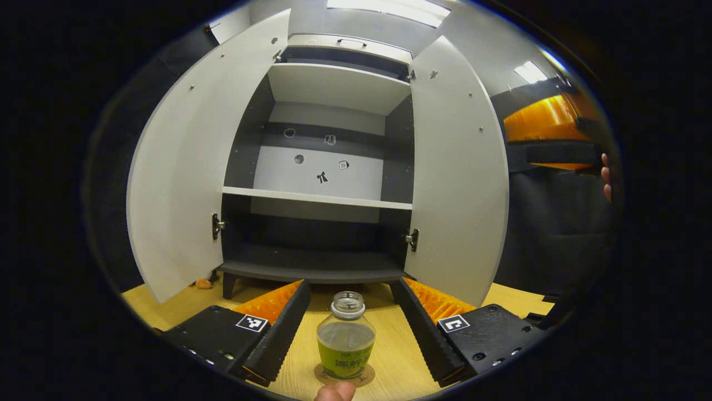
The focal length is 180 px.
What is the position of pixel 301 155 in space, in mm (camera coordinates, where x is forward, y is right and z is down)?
(606, -211, -199)

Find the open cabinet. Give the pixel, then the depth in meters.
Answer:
[328,167], 0.637 meters

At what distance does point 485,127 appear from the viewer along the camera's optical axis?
0.715 feet

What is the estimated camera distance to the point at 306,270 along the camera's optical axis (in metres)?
0.388

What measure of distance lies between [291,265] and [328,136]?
51.6 cm

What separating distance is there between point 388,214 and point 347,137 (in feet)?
1.181

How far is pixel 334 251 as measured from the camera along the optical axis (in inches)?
23.34

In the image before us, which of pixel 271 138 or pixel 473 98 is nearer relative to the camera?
pixel 473 98

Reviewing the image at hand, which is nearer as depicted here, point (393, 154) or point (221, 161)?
point (221, 161)

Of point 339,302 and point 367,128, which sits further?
point 367,128

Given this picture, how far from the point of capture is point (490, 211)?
0.218 meters

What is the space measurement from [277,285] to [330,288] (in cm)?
17.3

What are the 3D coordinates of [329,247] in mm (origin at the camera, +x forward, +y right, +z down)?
(635, -110, 180)

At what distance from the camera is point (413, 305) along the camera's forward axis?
10.1cm

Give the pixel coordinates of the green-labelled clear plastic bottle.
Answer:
(345,343)

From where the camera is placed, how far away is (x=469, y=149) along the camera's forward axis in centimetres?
26.1

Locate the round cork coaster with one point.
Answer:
(362, 379)

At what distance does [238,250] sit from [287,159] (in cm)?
38.7

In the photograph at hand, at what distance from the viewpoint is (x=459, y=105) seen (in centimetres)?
26.9

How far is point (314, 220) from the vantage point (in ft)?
1.997
